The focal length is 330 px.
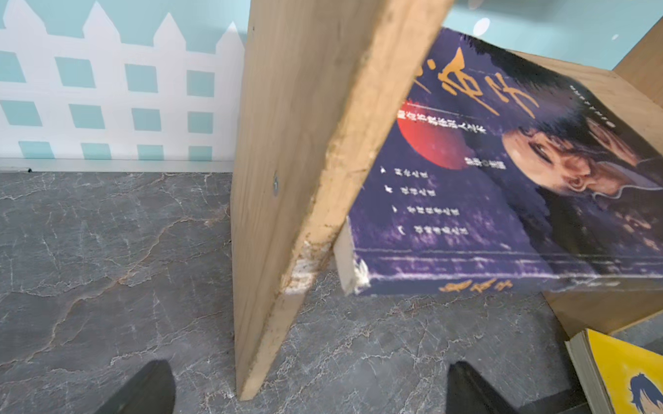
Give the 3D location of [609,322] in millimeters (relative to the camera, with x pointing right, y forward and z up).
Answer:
(303, 391, -118)

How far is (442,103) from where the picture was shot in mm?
168

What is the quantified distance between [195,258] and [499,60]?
11.98 inches

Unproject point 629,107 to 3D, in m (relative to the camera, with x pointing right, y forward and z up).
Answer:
(0.257, 0.303, 0.081)

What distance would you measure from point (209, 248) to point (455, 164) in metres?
0.274

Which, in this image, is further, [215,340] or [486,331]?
[486,331]

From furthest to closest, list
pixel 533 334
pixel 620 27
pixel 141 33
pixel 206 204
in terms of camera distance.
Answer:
pixel 620 27 → pixel 533 334 → pixel 206 204 → pixel 141 33

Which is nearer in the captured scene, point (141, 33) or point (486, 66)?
point (486, 66)

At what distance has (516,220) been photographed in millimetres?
133

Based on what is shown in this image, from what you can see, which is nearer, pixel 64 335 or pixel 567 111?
pixel 567 111

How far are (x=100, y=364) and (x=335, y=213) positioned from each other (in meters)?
0.263

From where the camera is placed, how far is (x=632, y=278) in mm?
136

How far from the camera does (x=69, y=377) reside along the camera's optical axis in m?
0.241

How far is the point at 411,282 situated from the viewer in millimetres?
102

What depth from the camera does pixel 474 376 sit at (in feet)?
0.289

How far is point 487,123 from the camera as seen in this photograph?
0.172 metres

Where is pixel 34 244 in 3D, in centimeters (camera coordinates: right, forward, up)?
(-27.6, 28.6, -3.3)

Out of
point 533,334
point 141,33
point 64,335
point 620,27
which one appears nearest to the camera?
point 64,335

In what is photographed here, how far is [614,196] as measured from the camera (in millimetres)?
166

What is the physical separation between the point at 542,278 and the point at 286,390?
234mm

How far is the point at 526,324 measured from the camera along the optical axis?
411mm

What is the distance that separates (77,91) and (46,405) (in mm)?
273

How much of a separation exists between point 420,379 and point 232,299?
7.65 inches
